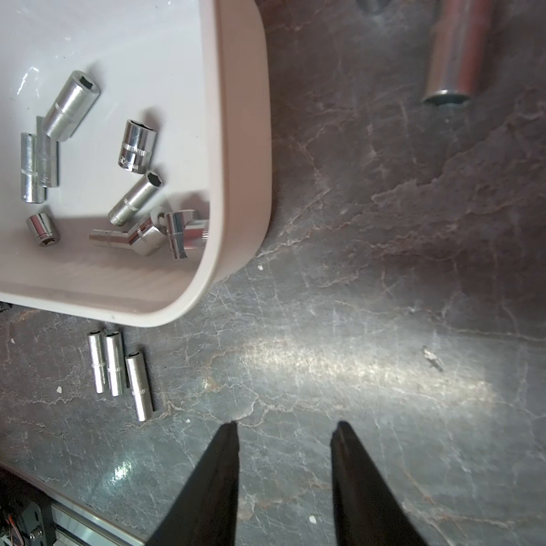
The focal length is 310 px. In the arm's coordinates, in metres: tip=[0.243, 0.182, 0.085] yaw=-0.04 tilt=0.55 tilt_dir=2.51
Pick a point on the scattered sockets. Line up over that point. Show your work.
Scattered sockets: at (71, 103)
Spot straight below the gripper: (348, 348)
Gap right in the image ≈ -0.195 m
Gap up in the image ≈ 0.134 m
Image right, in the arm's axes = (cos(yaw), sin(yaw)) = (cos(-0.04), sin(-0.04)) = (0.999, -0.040)
Image up, in the arm's axes = (-sin(yaw), cos(yaw)) = (0.040, 0.999)
Move = gap right × image right + gap up × image up = -0.195 × (0.999, -0.040) + 0.134 × (0.040, 0.999) = (-0.189, 0.142) m
New position = tip + move = (0.243, 0.182) + (-0.189, 0.142) = (0.054, 0.324) m
Length of the move = √((-0.189)² + 0.142²) = 0.236 m
Lined up before the move (within 0.02 m)? 0.236 ≥ 0.02, so no
